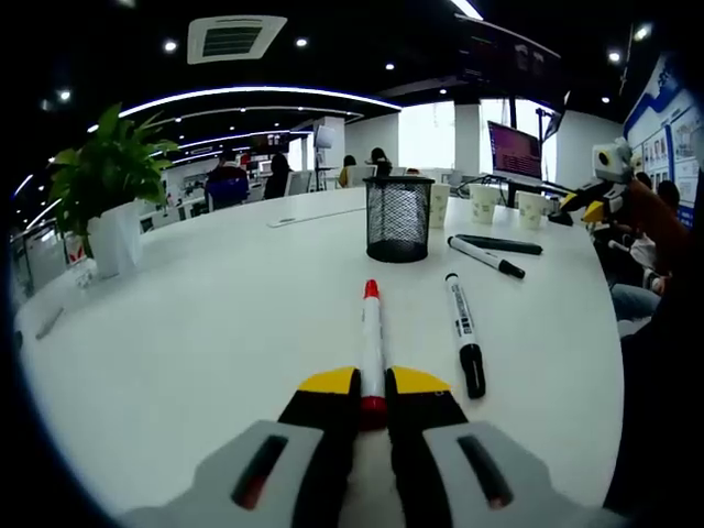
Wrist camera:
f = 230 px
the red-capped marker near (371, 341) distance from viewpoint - 14 cm.
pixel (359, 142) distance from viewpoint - 578 cm.
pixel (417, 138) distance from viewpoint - 479 cm.
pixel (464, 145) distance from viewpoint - 404 cm.
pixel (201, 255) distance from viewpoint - 32 cm.
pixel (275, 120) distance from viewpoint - 529 cm.
